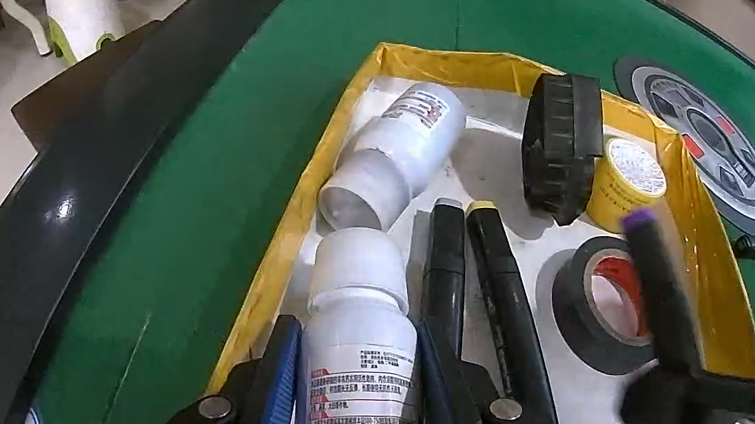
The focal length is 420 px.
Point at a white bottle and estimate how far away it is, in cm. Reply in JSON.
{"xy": [357, 405], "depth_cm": 8.8}
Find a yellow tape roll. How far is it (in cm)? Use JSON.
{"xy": [629, 181], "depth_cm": 16.9}
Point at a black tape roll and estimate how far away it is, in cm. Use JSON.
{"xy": [598, 345], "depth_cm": 13.8}
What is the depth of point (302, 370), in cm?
9.8
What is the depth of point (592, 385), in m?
0.139
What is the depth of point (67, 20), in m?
1.177
